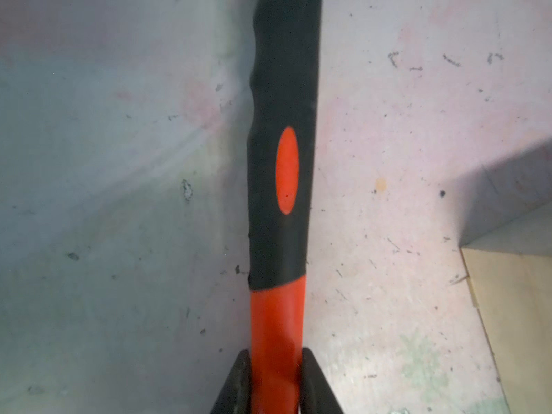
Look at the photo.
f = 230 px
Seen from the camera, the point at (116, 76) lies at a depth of 8.9 cm.
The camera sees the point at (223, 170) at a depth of 9.4 cm.
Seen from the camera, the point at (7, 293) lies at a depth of 7.9 cm.
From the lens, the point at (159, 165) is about 9.0 cm away.
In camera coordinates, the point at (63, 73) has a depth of 8.6 cm.
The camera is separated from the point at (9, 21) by 8.4 cm.
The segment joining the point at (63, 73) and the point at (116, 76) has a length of 1.7 cm.
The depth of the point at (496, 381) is 11.2 cm.
